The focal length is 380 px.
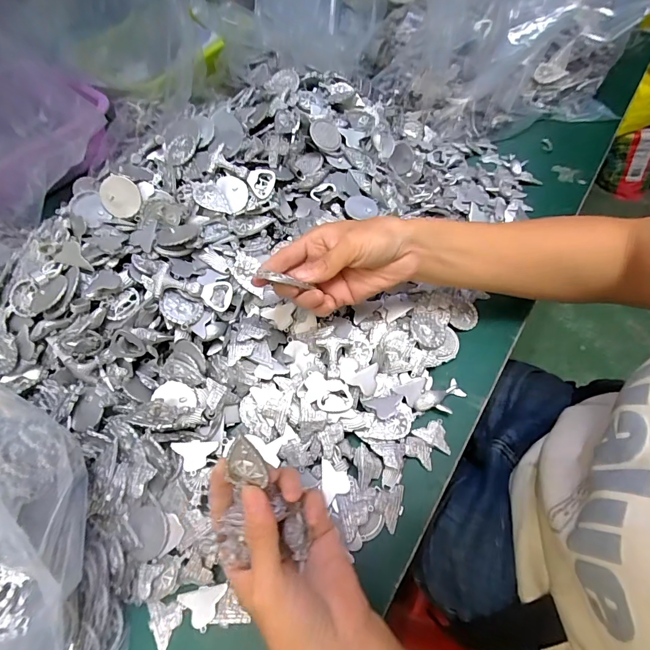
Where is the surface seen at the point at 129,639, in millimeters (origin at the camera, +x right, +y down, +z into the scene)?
(-139, 224, 273)

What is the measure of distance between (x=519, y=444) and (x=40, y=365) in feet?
1.636

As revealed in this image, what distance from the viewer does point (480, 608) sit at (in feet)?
1.200

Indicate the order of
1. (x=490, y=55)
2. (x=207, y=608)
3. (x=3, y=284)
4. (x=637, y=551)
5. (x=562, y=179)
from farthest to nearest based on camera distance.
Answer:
(x=490, y=55) > (x=562, y=179) > (x=3, y=284) > (x=207, y=608) > (x=637, y=551)

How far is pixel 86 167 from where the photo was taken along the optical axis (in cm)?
52.3

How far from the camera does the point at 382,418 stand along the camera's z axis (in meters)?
0.336

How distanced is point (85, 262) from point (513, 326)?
16.24 inches

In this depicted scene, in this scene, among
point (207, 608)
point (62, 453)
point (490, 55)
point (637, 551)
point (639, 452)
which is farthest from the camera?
point (490, 55)

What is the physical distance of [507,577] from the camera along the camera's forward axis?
36.4 cm

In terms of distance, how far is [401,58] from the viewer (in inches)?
24.08

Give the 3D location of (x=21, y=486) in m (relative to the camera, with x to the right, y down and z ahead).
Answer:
(-0.183, 0.097, 0.232)

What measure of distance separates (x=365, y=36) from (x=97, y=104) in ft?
1.478

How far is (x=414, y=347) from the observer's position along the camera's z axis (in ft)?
1.204

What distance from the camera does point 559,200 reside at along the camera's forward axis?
1.652ft

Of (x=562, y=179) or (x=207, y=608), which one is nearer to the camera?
(x=207, y=608)

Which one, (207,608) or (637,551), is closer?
(637,551)

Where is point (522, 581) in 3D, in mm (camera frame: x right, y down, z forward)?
(180, 234, 351)

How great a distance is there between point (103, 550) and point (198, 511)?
0.248 ft

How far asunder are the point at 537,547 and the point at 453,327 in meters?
0.217

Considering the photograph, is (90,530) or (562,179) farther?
(562,179)

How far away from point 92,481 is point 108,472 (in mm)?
16

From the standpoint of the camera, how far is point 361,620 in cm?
22.7

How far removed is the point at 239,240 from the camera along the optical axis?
0.387 m
